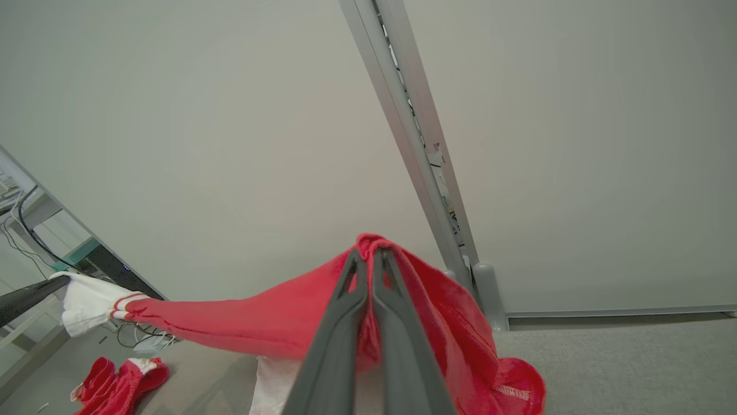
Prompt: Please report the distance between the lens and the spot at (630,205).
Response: 35.2cm

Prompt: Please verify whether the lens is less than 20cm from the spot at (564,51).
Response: no

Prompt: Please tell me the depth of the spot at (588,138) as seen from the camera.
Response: 32.2cm

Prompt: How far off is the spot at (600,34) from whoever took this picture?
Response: 26.3cm

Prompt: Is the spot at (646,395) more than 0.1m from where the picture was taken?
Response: yes

